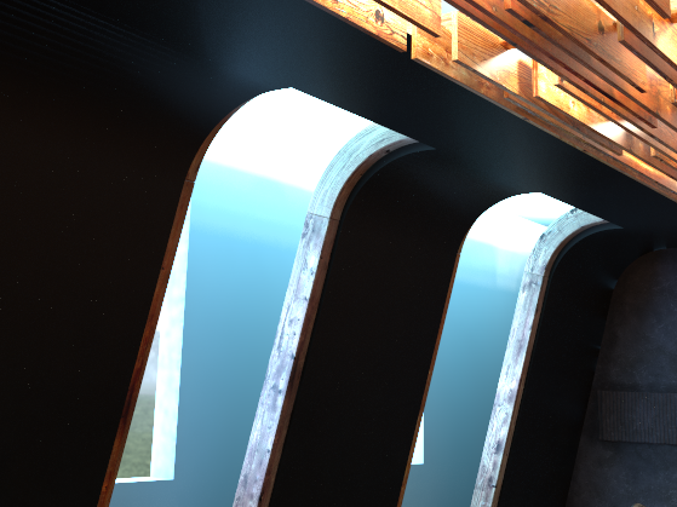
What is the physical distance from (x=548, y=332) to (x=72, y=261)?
557 cm

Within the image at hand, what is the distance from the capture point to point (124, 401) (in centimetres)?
535

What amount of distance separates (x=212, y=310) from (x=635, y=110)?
3.51 m

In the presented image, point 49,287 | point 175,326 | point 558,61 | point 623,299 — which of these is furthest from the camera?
point 623,299

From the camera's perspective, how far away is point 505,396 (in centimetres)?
932

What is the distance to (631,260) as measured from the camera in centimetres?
1048

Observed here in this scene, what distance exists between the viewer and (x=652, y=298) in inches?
410

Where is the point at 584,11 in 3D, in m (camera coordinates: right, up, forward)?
(0.92, 0.90, 3.94)

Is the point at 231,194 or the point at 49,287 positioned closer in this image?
the point at 49,287

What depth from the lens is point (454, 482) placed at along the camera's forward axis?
10242mm

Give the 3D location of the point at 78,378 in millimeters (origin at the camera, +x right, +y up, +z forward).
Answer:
(-1221, -580, 5060)

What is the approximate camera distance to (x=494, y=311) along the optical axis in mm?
11193

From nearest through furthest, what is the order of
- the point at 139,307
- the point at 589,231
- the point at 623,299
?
the point at 139,307 < the point at 589,231 < the point at 623,299

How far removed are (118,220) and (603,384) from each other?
6.73m

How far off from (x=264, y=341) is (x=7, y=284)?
135 inches

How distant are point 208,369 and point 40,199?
2924 mm

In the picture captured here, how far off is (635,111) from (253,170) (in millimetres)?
3575

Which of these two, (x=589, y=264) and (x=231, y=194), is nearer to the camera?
(x=231, y=194)

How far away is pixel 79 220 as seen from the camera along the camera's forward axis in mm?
4832

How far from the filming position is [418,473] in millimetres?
9678

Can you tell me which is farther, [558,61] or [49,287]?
[49,287]

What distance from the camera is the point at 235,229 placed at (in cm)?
762

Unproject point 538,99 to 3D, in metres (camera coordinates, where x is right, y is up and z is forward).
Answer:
(0.90, 0.69, 4.79)
